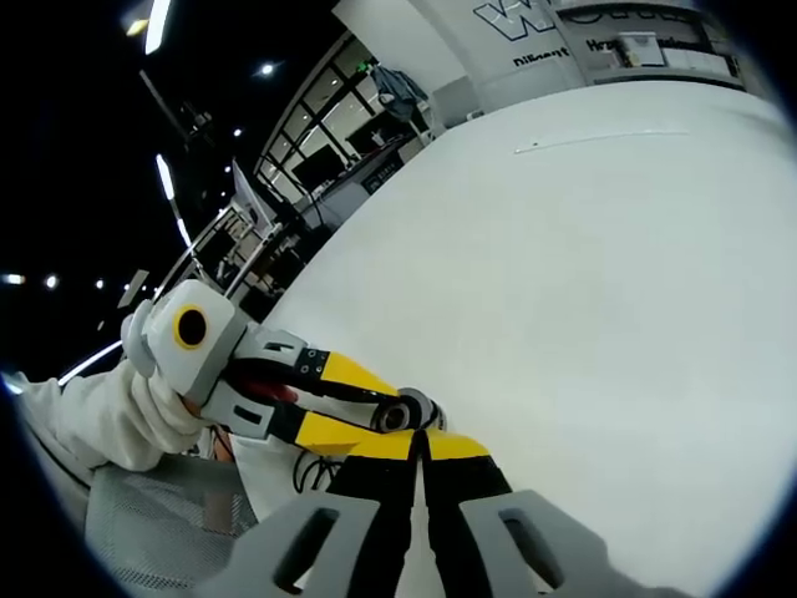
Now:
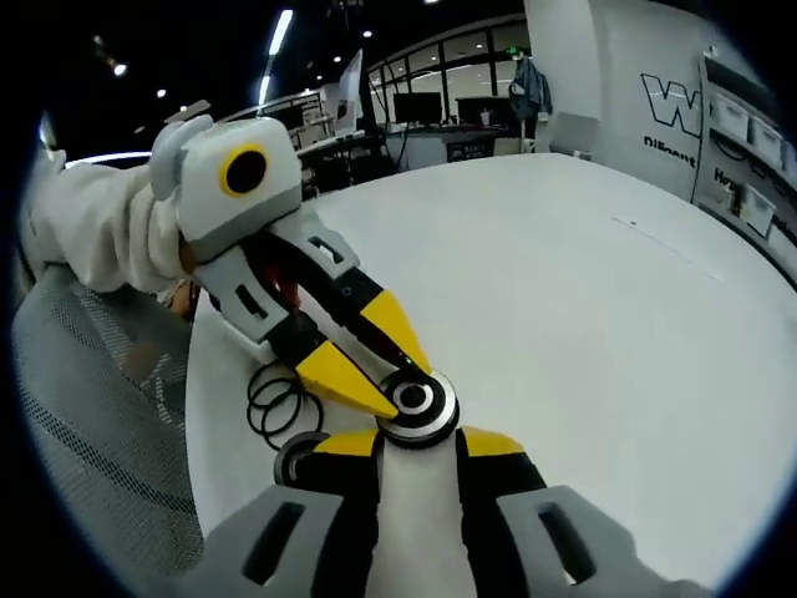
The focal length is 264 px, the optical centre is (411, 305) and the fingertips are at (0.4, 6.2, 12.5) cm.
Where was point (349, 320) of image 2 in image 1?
[322, 389]
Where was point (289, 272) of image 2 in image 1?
[267, 378]
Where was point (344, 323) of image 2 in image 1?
[322, 393]
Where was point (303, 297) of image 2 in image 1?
[293, 391]
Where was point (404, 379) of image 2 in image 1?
[384, 408]
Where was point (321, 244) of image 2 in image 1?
[275, 345]
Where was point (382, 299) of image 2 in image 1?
[332, 359]
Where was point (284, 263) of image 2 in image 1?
[258, 374]
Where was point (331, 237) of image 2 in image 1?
[279, 336]
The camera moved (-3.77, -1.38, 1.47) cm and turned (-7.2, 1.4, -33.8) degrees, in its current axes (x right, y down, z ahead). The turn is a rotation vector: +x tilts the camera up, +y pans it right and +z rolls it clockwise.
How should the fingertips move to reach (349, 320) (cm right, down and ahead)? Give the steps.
In image 1: (322, 389)
Lens distortion: too large to triangulate
Depth: about 13.8 cm
Right of the camera = (x - centre x) * depth / focal length = (349 - 411) * 13.8 / 264 = -3.2 cm
Down from the camera = (y - centre y) * depth / focal length = (320 - 305) * 13.8 / 264 = 0.8 cm
From the fingertips = (right, down, depth) - fingertips = (-3.2, 0.8, 13.8) - (0.4, 6.2, 12.5) = (-3.6, -5.4, 1.3) cm
Between the fingers? no
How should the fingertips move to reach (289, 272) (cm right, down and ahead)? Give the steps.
In image 1: (267, 378)
Lens distortion: too large to triangulate
Depth: about 15.0 cm
Right of the camera: about -7.6 cm
Down from the camera: about -2.1 cm
From the fingertips = (right, down, depth) - fingertips = (-7.6, -2.1, 15.0) - (0.4, 6.2, 12.5) = (-8.0, -8.3, 2.5) cm
Between the fingers? no
